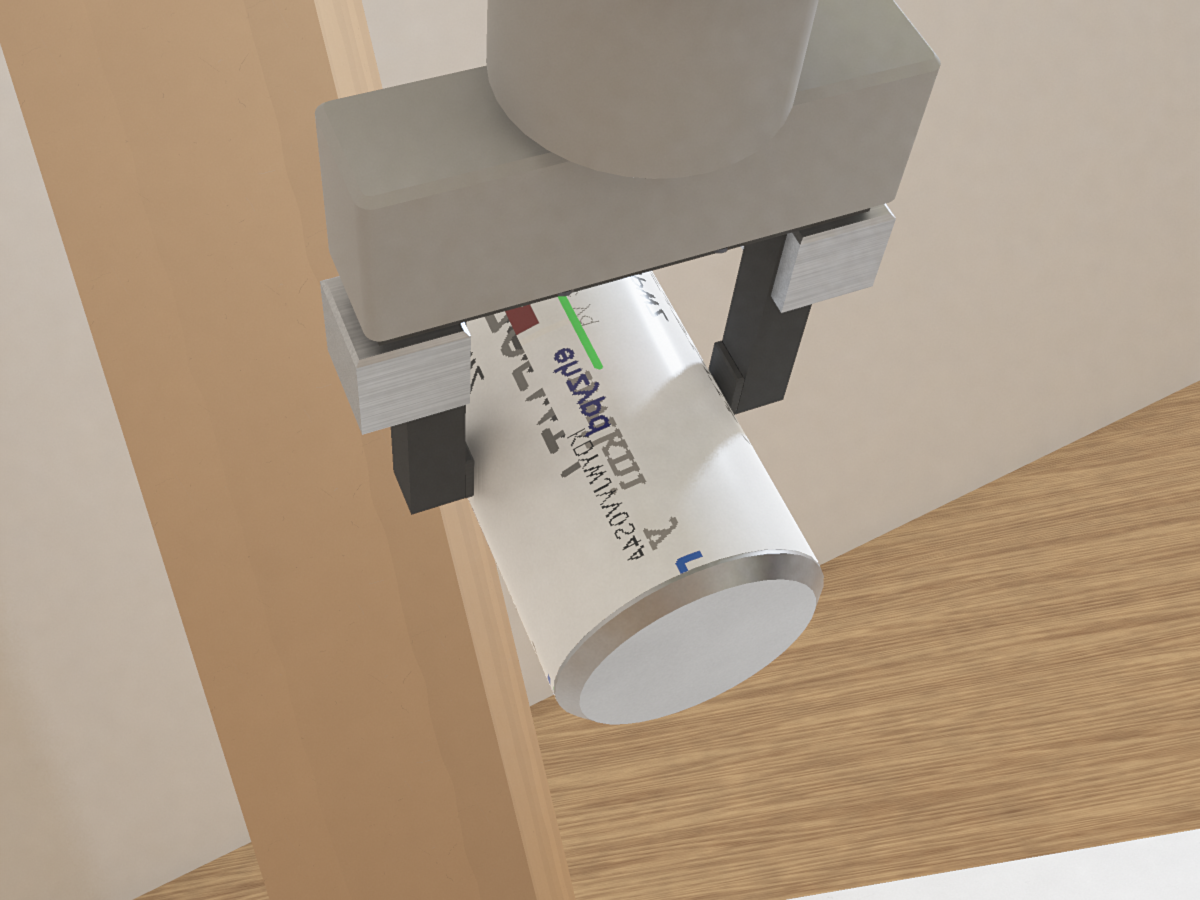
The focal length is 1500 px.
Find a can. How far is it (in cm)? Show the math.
Pixel: (628, 506)
Edge pixels: (492, 552), (748, 440)
Size in pixels = sqrt((748 - 492)^2 + (552 - 440)^2) = 279 px
Physical size ≈ 6.3 cm
Depth = focal length * physical size / size in pixels = 1500 * 6.3 / 279 = 33.9 cm
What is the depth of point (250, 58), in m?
0.993
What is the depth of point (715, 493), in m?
0.320
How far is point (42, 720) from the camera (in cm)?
231.3
